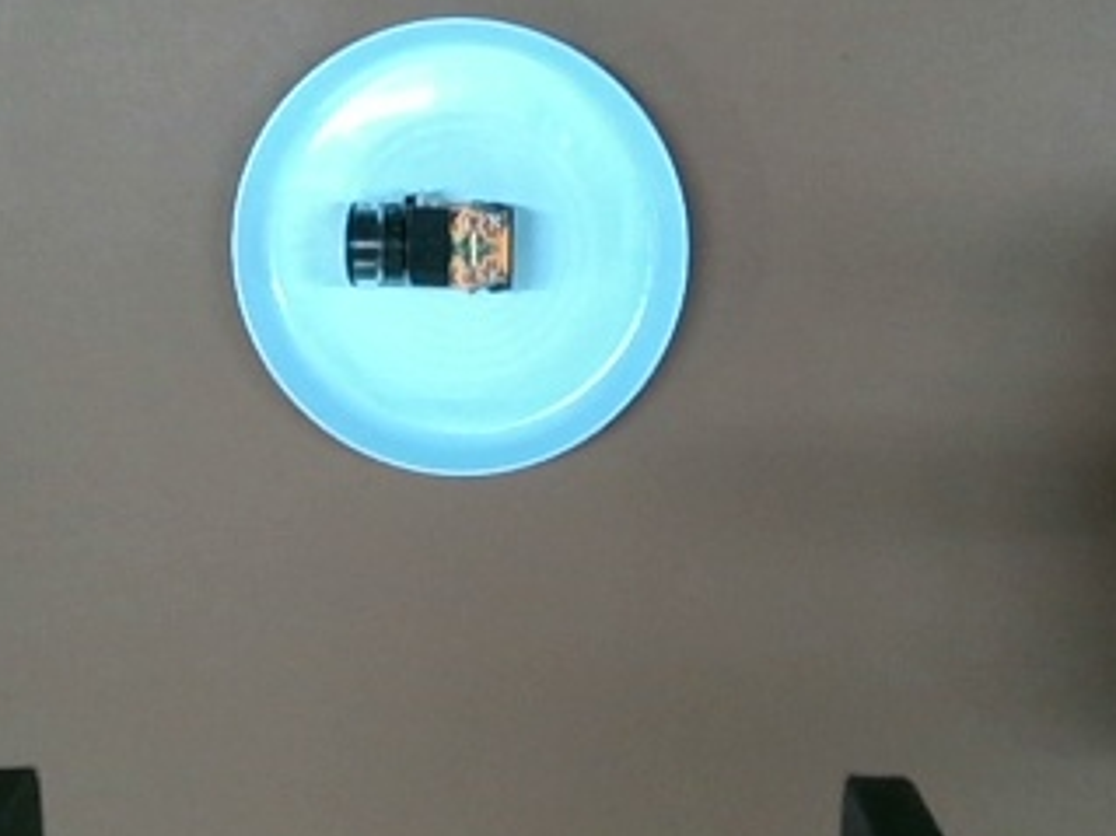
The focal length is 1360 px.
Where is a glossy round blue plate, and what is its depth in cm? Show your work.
Position in the image: (460, 110)
Edge pixels: (299, 85), (620, 407)
Span in the image = √((620 - 299)² + (407 - 85)²) = 455 px
Physical span ≈ 18.5 cm
Depth = focal length × physical span / span in the image = 1360 × 18.5 / 455 = 55.3 cm
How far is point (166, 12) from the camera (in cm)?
55.9
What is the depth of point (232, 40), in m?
0.559
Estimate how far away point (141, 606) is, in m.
0.598
